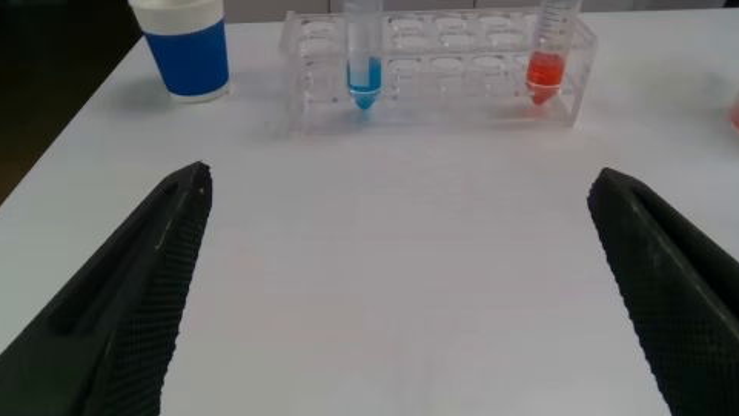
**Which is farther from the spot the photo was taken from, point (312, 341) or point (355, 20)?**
Point (355, 20)

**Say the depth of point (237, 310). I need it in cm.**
27.9cm

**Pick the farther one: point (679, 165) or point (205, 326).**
Point (679, 165)

